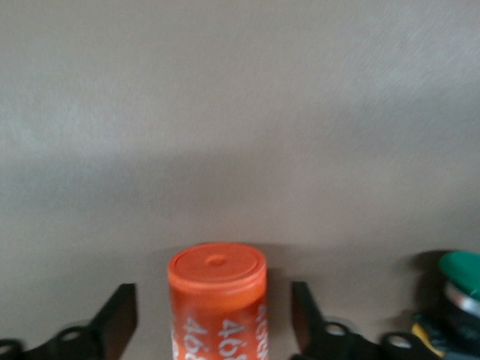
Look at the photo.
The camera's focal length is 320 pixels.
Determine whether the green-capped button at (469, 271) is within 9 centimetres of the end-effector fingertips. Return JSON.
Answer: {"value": false}
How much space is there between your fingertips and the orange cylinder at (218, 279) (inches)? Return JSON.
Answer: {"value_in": 1.4}
